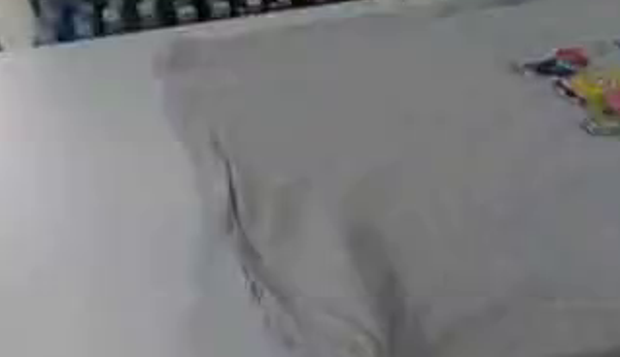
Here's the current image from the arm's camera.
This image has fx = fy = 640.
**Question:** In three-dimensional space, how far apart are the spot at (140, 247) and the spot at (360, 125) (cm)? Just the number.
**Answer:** 16

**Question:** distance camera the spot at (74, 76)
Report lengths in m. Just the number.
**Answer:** 0.58

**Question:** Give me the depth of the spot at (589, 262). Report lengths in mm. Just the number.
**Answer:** 290

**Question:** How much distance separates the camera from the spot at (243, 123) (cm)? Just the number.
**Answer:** 46

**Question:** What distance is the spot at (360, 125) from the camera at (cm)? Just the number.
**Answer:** 43

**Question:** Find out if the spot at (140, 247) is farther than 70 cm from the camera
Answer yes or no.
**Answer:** No

